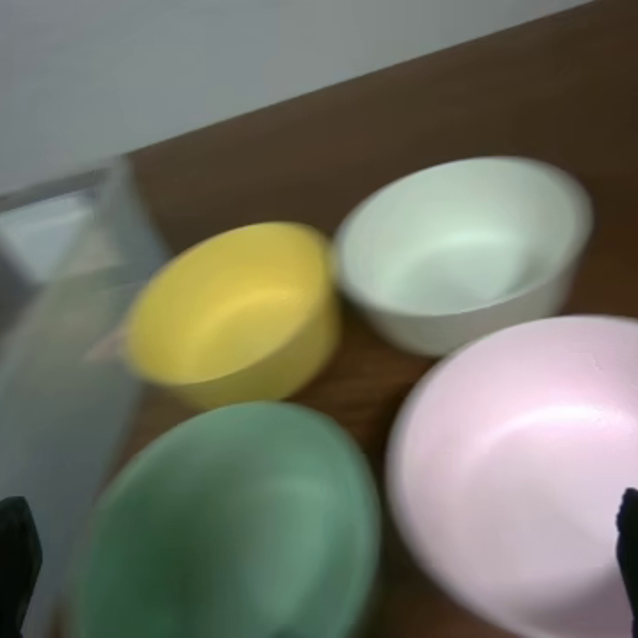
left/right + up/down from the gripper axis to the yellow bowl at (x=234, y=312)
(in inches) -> Left by 2.1 inches; down by 3.1 inches.
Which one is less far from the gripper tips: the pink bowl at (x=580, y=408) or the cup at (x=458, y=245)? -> The pink bowl.
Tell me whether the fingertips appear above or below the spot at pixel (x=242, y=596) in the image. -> Above.
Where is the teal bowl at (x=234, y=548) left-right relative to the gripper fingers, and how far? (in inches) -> Left by 1.4 inches.
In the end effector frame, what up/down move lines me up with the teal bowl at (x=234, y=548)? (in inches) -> Down by 5.1 inches.
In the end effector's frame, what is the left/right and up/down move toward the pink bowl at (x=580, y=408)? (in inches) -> Right by 4.3 inches; down by 2.4 inches.
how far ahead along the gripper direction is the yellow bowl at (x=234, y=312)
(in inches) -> 10.4 inches.
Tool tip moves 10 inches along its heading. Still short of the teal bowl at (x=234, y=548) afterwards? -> No.
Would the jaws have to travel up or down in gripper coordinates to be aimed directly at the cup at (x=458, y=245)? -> Down.
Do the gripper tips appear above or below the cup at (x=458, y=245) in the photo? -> Below.
